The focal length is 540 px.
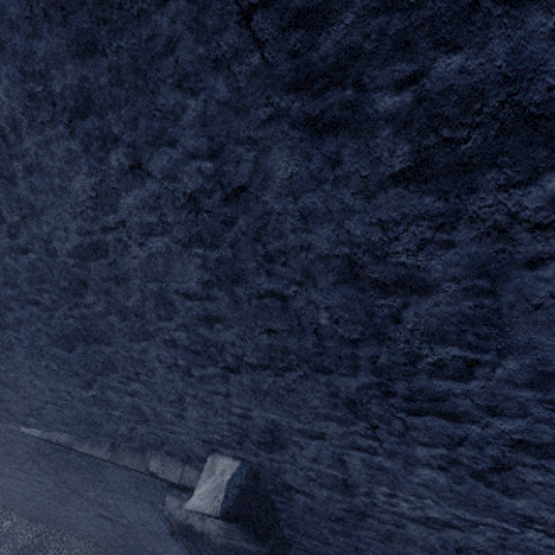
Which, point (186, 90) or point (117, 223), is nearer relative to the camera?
point (186, 90)

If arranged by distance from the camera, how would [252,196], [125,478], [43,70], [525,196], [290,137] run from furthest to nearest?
[125,478] > [43,70] > [252,196] > [290,137] > [525,196]

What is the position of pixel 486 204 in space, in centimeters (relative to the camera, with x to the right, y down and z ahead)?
(63, -21, 184)

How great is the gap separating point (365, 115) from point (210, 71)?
62 centimetres

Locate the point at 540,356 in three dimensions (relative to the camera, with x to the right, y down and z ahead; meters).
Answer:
(0.90, 0.30, 2.03)

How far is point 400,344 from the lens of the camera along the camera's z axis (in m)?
2.34

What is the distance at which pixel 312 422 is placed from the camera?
3000 mm

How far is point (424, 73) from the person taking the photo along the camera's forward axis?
172cm

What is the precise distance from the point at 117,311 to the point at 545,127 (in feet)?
8.67

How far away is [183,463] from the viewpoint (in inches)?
174

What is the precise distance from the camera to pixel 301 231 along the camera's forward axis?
2286 millimetres

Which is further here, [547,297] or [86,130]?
[86,130]

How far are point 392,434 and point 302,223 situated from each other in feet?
3.85

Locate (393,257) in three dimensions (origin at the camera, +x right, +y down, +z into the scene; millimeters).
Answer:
(414, -58, 2121)

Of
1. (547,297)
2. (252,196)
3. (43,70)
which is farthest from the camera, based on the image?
(43,70)

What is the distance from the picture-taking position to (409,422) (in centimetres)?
258

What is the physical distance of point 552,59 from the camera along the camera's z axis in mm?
1555

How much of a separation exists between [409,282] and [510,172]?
0.54m

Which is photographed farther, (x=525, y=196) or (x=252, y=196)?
(x=252, y=196)

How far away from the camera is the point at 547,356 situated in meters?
2.02

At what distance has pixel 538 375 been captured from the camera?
2075 millimetres

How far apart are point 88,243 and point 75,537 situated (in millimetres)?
6096

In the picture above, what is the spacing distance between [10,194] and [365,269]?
7.98ft
